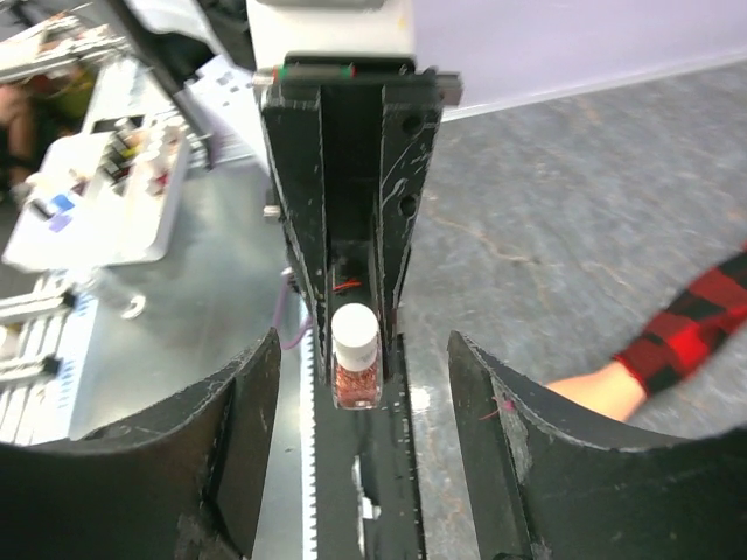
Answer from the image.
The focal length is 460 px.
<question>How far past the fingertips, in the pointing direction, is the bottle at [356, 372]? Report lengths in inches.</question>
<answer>0.3 in</answer>
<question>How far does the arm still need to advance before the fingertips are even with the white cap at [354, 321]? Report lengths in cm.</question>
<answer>1.0 cm</answer>
